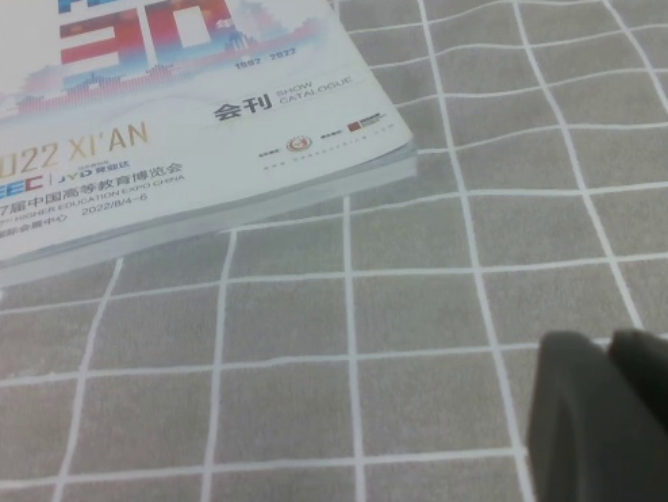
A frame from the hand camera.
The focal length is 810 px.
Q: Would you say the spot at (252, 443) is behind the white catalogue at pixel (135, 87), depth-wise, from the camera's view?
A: No
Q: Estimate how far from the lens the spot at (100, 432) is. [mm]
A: About 264 mm
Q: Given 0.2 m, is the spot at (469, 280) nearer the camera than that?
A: No
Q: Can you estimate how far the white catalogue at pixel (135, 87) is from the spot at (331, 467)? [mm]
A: About 222 mm
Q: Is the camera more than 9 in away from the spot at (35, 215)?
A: Yes
